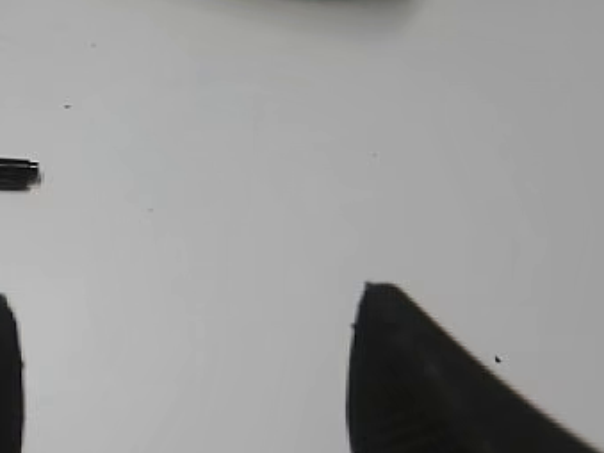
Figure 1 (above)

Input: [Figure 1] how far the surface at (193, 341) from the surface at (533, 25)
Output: Somewhere around 28.4 centimetres.
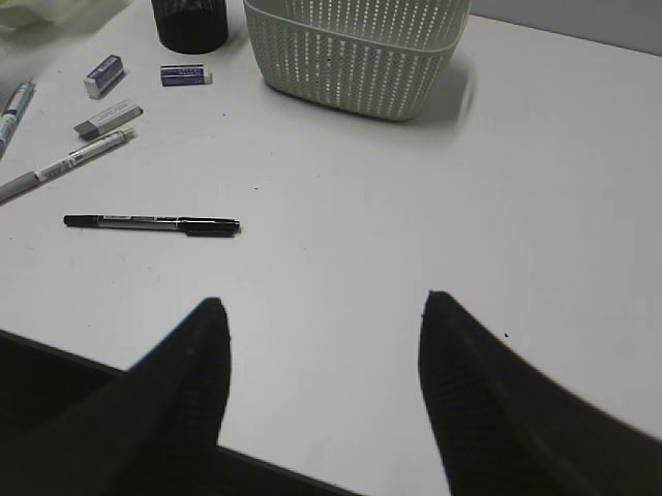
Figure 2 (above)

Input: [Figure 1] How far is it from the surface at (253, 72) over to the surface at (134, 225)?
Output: My estimate is 11.8 centimetres.
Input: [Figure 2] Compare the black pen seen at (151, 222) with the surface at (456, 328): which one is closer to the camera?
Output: The surface at (456, 328) sits closer.
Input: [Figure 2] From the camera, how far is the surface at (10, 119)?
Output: Around 46.0 centimetres.
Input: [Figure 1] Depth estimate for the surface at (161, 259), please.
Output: That's 38.9 centimetres.
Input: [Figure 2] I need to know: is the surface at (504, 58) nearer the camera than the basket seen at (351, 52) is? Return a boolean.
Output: false
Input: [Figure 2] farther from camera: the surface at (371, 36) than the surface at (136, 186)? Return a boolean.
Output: true
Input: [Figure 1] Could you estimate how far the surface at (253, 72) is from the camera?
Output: 46.4 centimetres or so.
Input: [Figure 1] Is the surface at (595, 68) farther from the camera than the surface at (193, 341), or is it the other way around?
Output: The surface at (595, 68) is deeper.
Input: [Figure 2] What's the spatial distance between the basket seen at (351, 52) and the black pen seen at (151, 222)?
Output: Around 22.5 centimetres.
